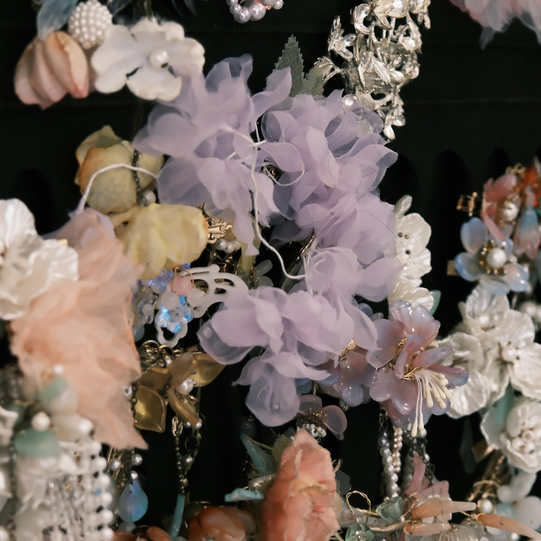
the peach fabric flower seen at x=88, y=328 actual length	65mm
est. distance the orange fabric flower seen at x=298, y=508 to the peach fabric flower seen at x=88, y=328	96mm
